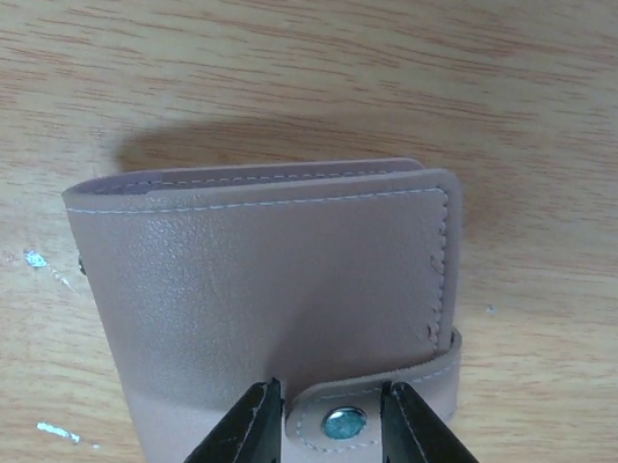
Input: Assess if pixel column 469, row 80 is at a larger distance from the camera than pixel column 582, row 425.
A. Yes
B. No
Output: B. No
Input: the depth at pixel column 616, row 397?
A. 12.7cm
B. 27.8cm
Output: A. 12.7cm
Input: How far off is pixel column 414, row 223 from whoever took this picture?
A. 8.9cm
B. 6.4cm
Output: A. 8.9cm
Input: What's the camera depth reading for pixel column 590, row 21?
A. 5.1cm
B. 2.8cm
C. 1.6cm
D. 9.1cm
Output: D. 9.1cm
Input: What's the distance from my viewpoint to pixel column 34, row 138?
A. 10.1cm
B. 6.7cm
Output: A. 10.1cm
